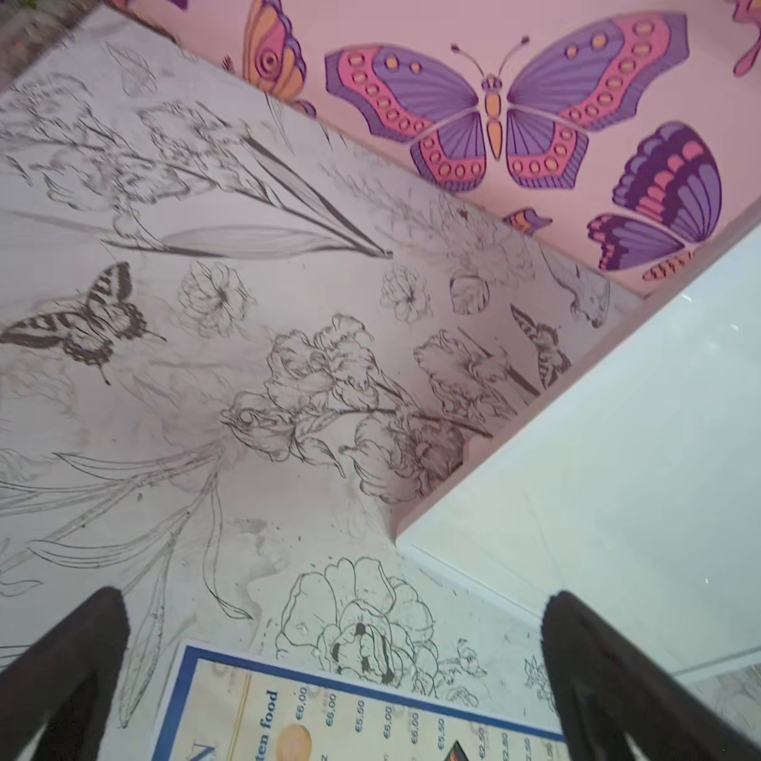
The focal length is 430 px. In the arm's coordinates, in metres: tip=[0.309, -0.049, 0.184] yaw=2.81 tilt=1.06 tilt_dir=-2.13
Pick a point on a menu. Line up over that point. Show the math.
Menu: pixel (246, 709)
Spot straight below the gripper: (216, 636)
Gap right in the image ~ 0.020 m
Gap up in the image ~ -0.031 m
Image right, in the arm's axes = (cos(yaw), sin(yaw)) = (cos(2.81), sin(2.81)) = (-0.946, 0.326)
Image up, in the arm's axes = (-sin(yaw), cos(yaw)) = (-0.326, -0.946)
Move = gap right * image right + gap up * image up = 0.020 * (-0.946, 0.326) + (-0.031) * (-0.326, -0.946) = (-0.009, 0.036) m
Goal = tip + move = (0.309, -0.049) + (-0.009, 0.036) = (0.300, -0.013) m
Length of the move = sqrt((-0.009)**2 + 0.036**2) = 0.037 m
Lined up to begin with (within 0.02 m)? 0.037 >= 0.02, so no
